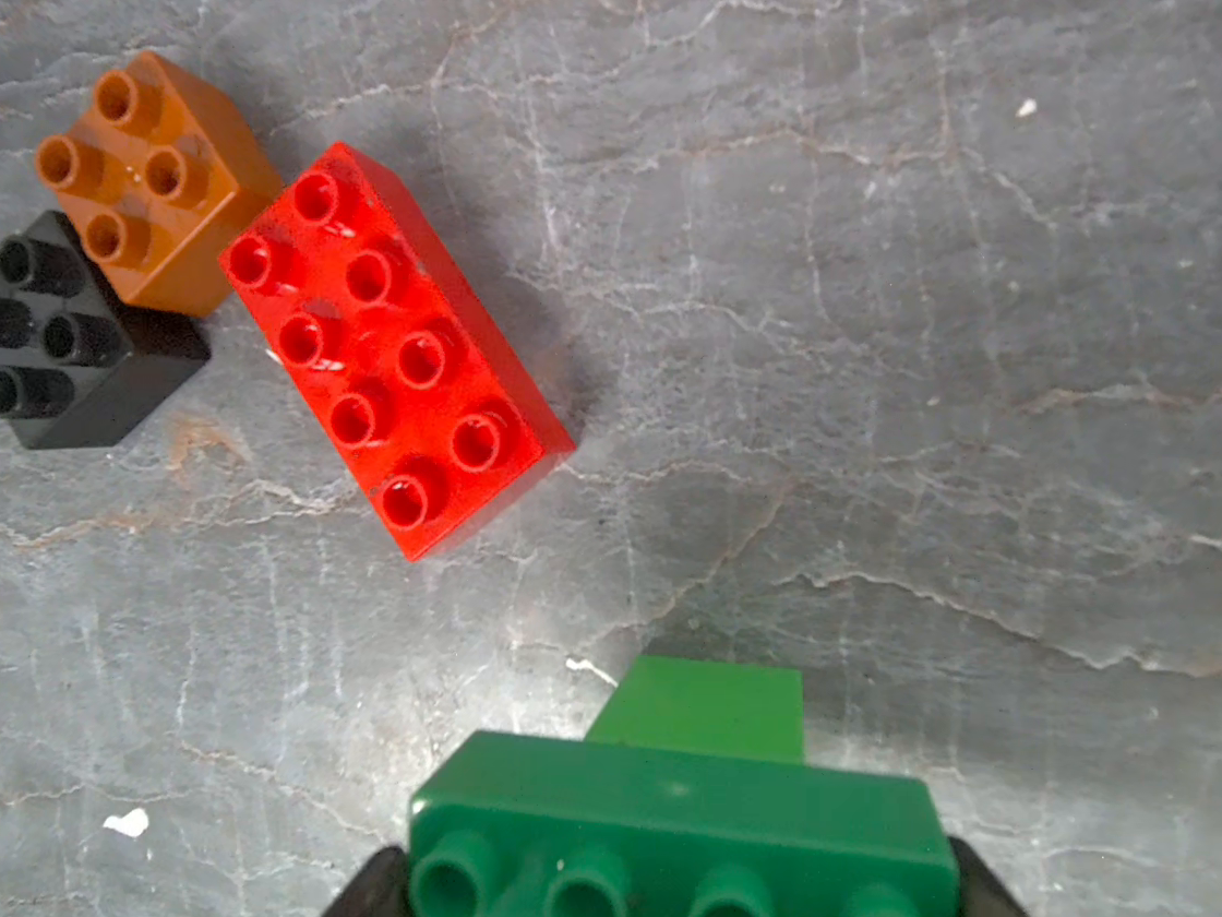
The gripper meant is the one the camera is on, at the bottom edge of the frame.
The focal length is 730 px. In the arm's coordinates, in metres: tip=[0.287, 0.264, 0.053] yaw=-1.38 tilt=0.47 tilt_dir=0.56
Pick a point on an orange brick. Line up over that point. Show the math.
Orange brick: pixel (156, 174)
Spot straight below the gripper: (673, 878)
Error right in the picture ~ -0.099 m
Error up in the picture ~ 0.098 m
Picture right, in the arm's axes = (cos(yaw), sin(yaw)) = (cos(-1.38), sin(-1.38)) = (0.190, -0.982)
Picture up, in the arm's axes = (-sin(yaw), cos(yaw)) = (0.982, 0.190)
Move = error right * picture right + error up * picture up = -0.099 * (0.190, -0.982) + 0.098 * (0.982, 0.190) = (0.077, 0.116) m
New position = tip + move = (0.287, 0.264) + (0.077, 0.116) = (0.364, 0.380) m
Distance to move = sqrt(0.077**2 + 0.116**2) = 0.139 m
Lined up before the move (within 0.02 m)? 0.139 >= 0.02, so no
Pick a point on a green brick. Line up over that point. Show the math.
Green brick: pixel (585, 852)
Spot straight below the gripper: (673, 878)
Error right in the picture ~ -0.007 m
Error up in the picture ~ 0.011 m
Picture right, in the arm's axes = (cos(yaw), sin(yaw)) = (cos(-1.38), sin(-1.38)) = (0.190, -0.982)
Picture up, in the arm's axes = (-sin(yaw), cos(yaw)) = (0.982, 0.190)
Move = error right * picture right + error up * picture up = -0.007 * (0.190, -0.982) + 0.011 * (0.982, 0.190) = (0.009, 0.009) m
New position = tip + move = (0.287, 0.264) + (0.009, 0.009) = (0.296, 0.273) m
Distance to move = sqrt(0.009**2 + 0.009**2) = 0.013 m
Lined up before the move (within 0.02 m)? 0.013 < 0.02, so yes
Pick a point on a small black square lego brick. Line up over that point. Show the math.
Small black square lego brick: pixel (83, 360)
Spot straight below the gripper: (673, 878)
Error right in the picture ~ -0.117 m
Error up in the picture ~ 0.066 m
Picture right, in the arm's axes = (cos(yaw), sin(yaw)) = (cos(-1.38), sin(-1.38)) = (0.190, -0.982)
Picture up, in the arm's axes = (-sin(yaw), cos(yaw)) = (0.982, 0.190)
Move = error right * picture right + error up * picture up = -0.117 * (0.190, -0.982) + 0.066 * (0.982, 0.190) = (0.043, 0.127) m
New position = tip + move = (0.287, 0.264) + (0.043, 0.127) = (0.330, 0.391) m
Distance to move = sqrt(0.043**2 + 0.127**2) = 0.134 m
Lined up before the move (within 0.02 m)? 0.134 >= 0.02, so no
